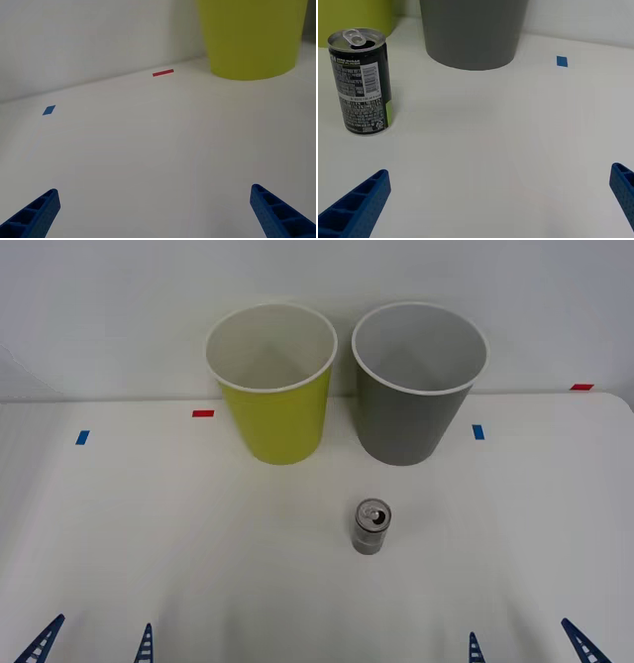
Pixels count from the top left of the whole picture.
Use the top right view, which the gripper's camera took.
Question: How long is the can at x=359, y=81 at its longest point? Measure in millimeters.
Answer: 110

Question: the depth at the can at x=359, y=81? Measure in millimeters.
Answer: 284

